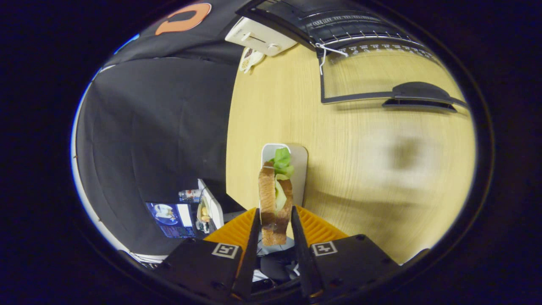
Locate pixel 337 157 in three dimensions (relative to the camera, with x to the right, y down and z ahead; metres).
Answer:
(0.090, 0.005, 0.184)

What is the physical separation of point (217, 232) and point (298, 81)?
31.9 cm

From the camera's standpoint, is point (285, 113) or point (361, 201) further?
point (285, 113)

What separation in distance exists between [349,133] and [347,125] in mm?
15

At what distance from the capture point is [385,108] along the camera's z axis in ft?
0.428

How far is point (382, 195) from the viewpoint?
127mm

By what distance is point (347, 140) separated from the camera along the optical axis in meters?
0.174

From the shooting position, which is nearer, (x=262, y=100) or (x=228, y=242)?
(x=228, y=242)

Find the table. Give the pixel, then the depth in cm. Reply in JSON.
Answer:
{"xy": [360, 170], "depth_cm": 15.6}

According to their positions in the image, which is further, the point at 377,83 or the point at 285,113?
the point at 285,113

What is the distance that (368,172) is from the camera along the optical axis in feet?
0.480

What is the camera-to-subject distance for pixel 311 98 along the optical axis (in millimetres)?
226

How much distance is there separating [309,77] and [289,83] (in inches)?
2.20

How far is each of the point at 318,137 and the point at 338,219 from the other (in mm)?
155

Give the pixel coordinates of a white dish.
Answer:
[296,163]

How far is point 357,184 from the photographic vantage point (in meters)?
0.156

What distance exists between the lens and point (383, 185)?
0.416ft

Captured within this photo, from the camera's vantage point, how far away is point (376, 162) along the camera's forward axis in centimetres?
13.9

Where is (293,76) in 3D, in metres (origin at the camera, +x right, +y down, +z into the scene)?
(0.042, -0.206, 0.263)
